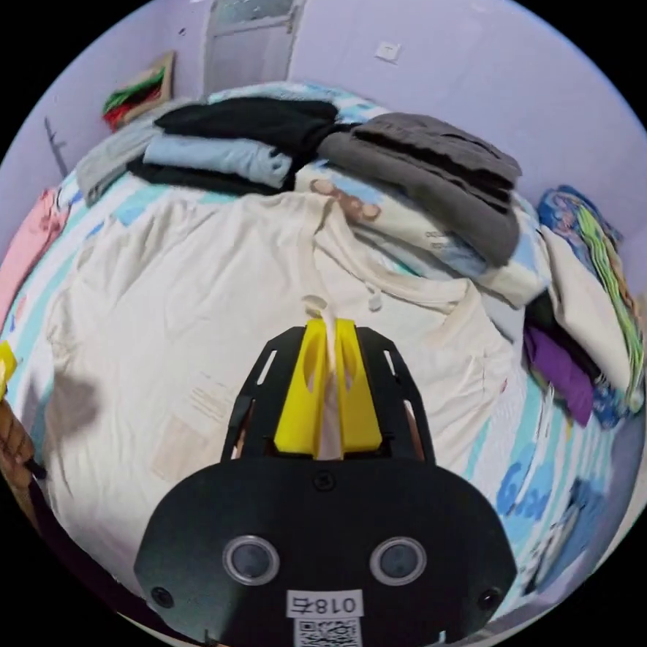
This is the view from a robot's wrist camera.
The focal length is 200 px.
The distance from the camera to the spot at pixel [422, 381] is 17.0cm.
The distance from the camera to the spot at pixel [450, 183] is 13.9cm.
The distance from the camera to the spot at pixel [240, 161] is 17.2cm.
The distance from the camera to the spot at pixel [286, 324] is 16.7cm.
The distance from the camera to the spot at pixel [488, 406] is 17.3cm.
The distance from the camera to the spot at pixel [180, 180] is 20.0cm.
